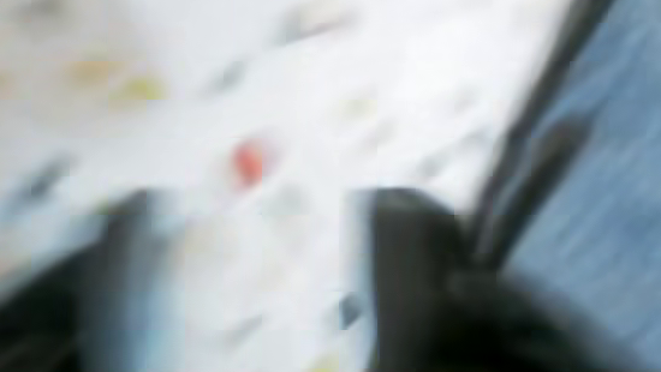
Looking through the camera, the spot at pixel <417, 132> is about 173mm away.
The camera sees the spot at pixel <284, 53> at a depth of 163mm.
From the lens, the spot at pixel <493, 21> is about 175mm away.
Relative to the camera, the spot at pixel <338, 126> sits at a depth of 168mm.
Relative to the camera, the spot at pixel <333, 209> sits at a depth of 169mm.
